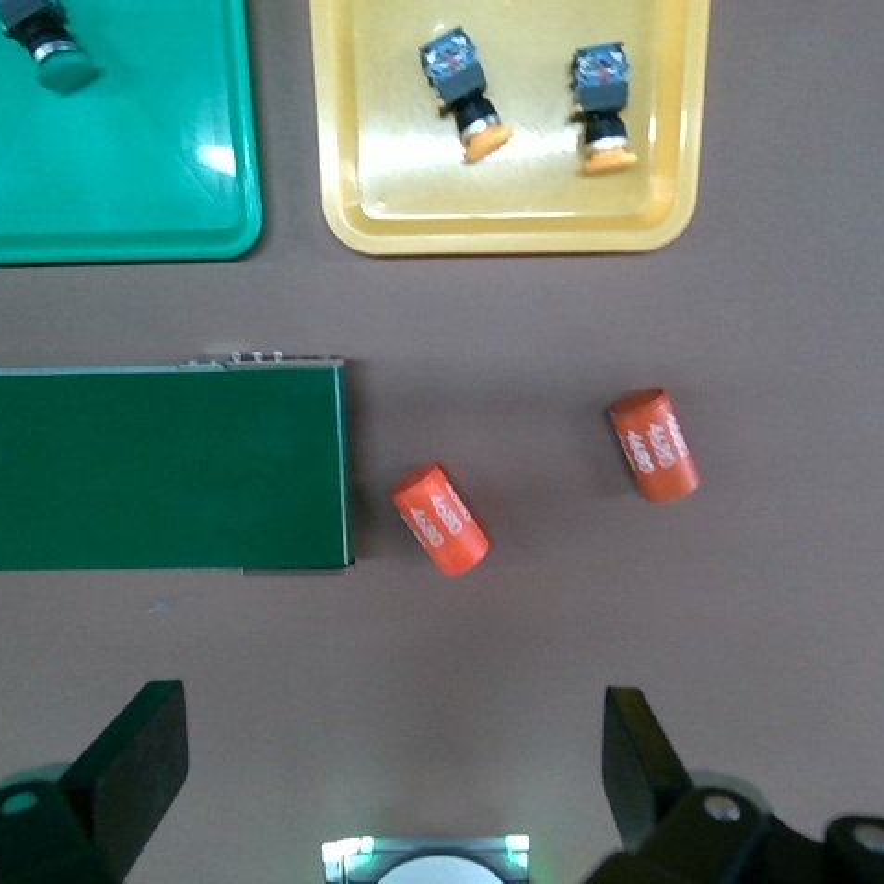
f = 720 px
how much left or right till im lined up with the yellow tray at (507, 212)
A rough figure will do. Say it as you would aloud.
Six centimetres right.
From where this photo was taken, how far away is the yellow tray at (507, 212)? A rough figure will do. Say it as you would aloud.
Fifty-three centimetres.
